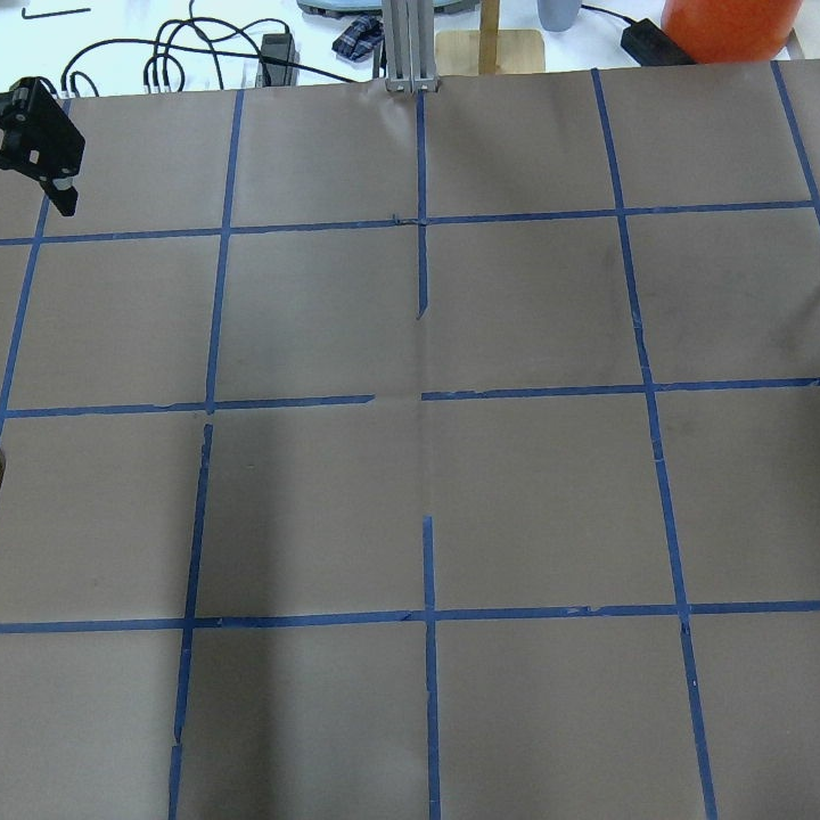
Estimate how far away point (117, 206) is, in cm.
102.2
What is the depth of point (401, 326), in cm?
92.0
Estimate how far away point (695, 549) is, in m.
0.799
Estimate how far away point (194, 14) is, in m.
1.269
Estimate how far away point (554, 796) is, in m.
0.714
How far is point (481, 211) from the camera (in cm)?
98.3
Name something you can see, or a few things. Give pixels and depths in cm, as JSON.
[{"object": "wooden mug tree stand", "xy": [492, 49], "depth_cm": 114.3}, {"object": "blue cup on desk", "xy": [555, 15], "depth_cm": 118.0}, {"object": "aluminium frame post", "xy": [409, 25], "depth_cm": 97.3}, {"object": "black power adapter", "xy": [278, 65], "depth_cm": 117.6}, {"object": "orange bucket with lid", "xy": [712, 32], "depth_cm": 110.0}]
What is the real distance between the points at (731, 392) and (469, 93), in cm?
52.2
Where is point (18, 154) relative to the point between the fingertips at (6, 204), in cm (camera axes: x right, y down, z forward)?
4.0, -1.5, -6.3
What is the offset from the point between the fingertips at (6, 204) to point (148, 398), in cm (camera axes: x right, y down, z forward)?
-1.1, 13.2, 34.2
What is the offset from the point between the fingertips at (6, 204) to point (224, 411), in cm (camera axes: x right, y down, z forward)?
7.8, 14.7, 33.3
